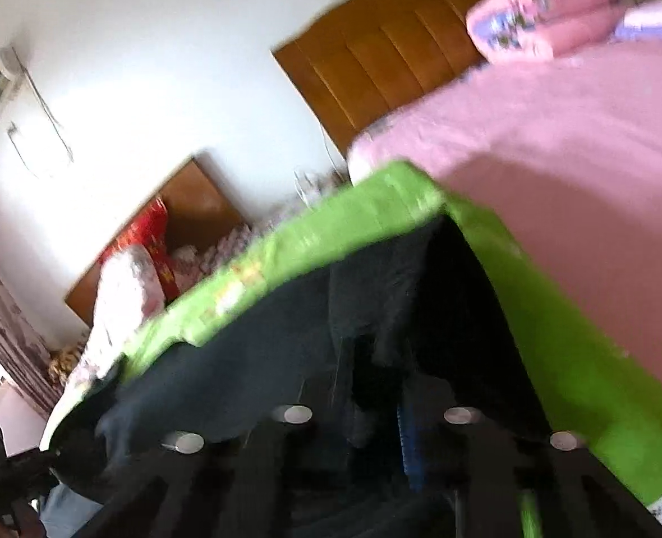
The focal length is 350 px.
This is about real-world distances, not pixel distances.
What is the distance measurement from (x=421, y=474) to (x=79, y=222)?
2322 millimetres

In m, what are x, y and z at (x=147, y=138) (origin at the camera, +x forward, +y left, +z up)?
(1.545, 0.977, 0.670)

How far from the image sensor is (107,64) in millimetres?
1323

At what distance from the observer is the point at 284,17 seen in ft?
4.28

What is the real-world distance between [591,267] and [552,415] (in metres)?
0.21

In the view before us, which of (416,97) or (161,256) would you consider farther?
(161,256)

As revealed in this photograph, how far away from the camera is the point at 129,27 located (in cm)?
124.4

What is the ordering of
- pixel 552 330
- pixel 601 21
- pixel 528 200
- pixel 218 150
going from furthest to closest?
1. pixel 218 150
2. pixel 601 21
3. pixel 528 200
4. pixel 552 330

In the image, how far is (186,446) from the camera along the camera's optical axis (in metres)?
0.07

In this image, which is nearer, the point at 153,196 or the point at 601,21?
the point at 601,21

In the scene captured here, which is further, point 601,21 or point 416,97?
point 416,97

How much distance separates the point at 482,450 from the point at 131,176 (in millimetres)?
2015

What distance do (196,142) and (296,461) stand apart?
1.79m

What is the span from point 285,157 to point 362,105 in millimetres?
472

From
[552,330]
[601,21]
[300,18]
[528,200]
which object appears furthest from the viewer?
[300,18]

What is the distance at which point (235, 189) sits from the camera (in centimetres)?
171.2

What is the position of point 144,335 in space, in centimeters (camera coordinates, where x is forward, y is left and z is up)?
(69.1, 42.3, -14.8)

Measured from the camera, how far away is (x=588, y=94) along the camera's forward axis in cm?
50.2

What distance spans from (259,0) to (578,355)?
178.7cm

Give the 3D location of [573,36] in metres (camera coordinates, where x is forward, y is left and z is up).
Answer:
(0.728, -0.767, 0.769)

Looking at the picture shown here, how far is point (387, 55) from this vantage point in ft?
4.19

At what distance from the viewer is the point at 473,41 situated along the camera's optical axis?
1.18 metres

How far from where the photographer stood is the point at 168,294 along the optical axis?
4.677ft
